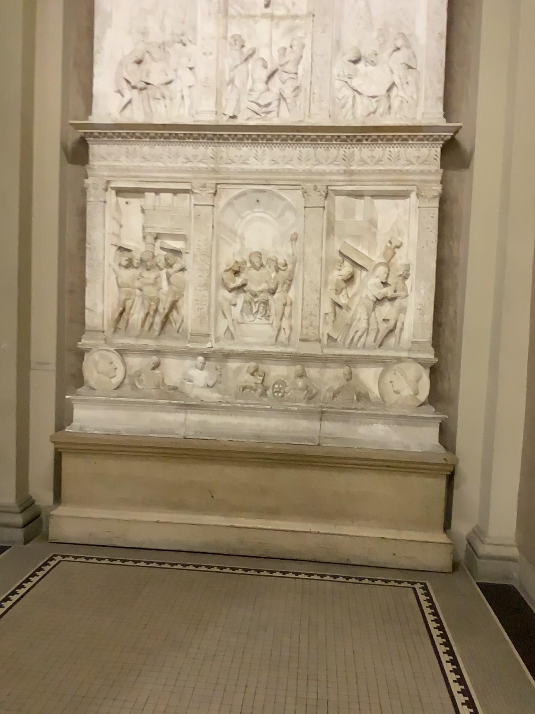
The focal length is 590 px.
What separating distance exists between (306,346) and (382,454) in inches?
35.3

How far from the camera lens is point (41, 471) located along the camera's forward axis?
4270 millimetres

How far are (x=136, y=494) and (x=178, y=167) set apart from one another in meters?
2.29

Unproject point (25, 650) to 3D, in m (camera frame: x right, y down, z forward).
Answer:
(-1.15, 1.40, 2.81)

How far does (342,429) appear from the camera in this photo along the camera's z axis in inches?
159

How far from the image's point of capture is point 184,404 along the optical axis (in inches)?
165

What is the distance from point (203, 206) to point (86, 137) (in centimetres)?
96

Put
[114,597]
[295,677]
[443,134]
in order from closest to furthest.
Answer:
[295,677] → [114,597] → [443,134]

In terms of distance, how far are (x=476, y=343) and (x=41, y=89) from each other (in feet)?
11.4

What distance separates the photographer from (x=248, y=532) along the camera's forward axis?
13.3 feet

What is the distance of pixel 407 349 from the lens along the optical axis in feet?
13.4

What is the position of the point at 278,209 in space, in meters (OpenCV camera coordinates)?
(0.07, -1.01, 4.12)

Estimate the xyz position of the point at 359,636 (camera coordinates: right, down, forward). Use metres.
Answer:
(0.47, 1.44, 3.05)

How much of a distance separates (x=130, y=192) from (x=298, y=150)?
3.94ft

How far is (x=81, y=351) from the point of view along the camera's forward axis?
14.3 ft

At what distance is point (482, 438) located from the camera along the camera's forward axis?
3986mm

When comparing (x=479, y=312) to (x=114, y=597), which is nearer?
(x=114, y=597)

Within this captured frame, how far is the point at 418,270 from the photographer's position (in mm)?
4074

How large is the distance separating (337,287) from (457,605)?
2119mm

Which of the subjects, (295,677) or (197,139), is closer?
(295,677)

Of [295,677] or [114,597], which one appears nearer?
[295,677]

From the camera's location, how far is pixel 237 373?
4.17 meters

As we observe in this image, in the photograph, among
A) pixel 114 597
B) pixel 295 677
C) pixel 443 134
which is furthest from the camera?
pixel 443 134
